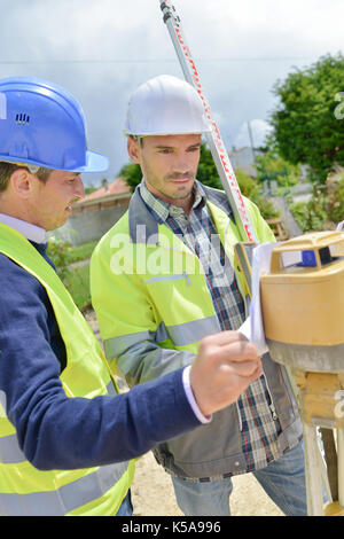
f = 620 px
larger_object the shirt sleeve cuff or the plaid shirt	The plaid shirt.
true width of the man wearing white hard hat near column 190, row 305	0.5 m.
depth of the shirt sleeve cuff	1.0 m.
depth of the plaid shirt	1.5 m.
the white hard hat near column 165, row 109 ↔ the shirt sleeve cuff near column 192, row 397 distance	0.7 m.
the white hard hat near column 165, row 109 depth estimate	1.4 m.
